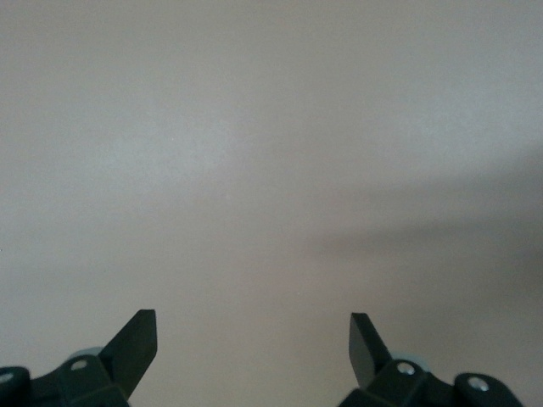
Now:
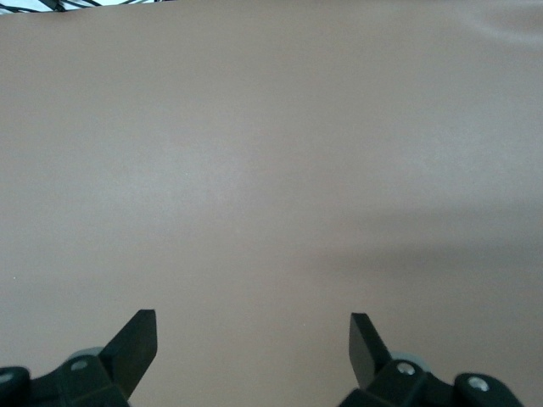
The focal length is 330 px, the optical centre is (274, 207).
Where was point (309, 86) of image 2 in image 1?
[300, 41]
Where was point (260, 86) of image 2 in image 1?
[247, 41]
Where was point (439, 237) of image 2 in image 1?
[438, 201]
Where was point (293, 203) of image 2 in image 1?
[286, 168]
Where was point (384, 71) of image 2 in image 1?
[382, 22]
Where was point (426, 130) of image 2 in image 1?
[426, 86]
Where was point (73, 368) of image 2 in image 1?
on the gripper
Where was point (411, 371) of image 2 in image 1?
on the gripper
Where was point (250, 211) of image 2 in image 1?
[240, 177]
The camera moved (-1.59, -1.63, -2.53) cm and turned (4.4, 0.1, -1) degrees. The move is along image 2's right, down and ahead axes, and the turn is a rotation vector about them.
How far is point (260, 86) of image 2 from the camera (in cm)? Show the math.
Same point in image 1: (247, 41)
Lens distortion: small
With the camera's turn undone = (247, 41) rotated by (-4.4, -0.1, 1) degrees = (250, 71)
Parallax in y = 71 - 86 = -15 px
Pixels from centre = 71 - 207 = -136 px
Depth = (focal length * move down - pixels from centre * move ahead) / parallax = (330 * (-1.63) - (-136) * (-2.53)) / (-15) = (-537.9 - 344.08) / (-15) = -881.98 / (-15) = 58.8 cm
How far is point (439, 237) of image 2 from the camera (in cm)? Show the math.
Same point in image 1: (438, 201)
Lens distortion: small
With the camera's turn undone = (438, 201) rotated by (-4.4, -0.1, 1) degrees = (437, 229)
Parallax in y = 229 - 237 = -8 px, too small to triangulate
Depth by eye ≈ 58.7 cm
